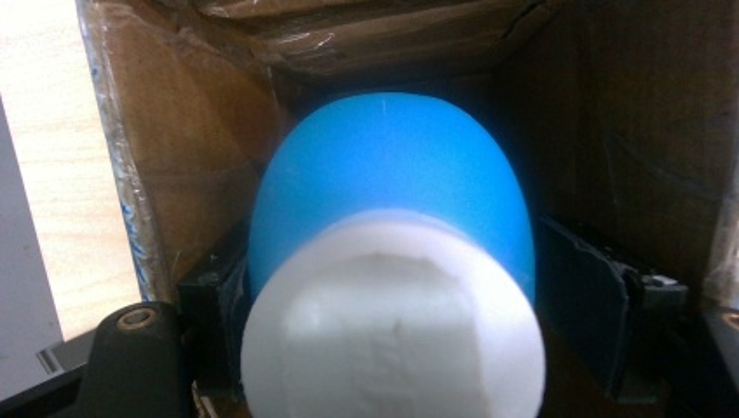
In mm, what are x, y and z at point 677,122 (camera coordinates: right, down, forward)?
(62, -18, 76)

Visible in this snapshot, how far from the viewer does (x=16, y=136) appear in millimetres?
258

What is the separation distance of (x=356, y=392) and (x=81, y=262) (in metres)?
0.29

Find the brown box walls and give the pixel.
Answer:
[183,148]

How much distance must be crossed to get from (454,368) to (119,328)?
56 mm

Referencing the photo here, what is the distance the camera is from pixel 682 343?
0.06m

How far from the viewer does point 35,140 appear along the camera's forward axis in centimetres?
25.7

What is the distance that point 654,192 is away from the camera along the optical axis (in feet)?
0.23

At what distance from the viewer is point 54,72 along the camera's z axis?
24.7 cm

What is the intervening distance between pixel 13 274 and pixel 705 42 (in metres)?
0.50

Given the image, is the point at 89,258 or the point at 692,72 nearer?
the point at 692,72

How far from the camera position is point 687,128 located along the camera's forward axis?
0.07 meters

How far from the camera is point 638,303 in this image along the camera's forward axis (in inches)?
2.56

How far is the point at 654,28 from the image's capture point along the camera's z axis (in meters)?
0.08

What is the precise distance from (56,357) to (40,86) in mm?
198

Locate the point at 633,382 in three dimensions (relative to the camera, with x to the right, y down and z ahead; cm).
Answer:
(4.8, 3.2, 6.9)

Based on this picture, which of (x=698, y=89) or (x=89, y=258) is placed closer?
(x=698, y=89)

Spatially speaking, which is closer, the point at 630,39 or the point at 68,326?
the point at 630,39
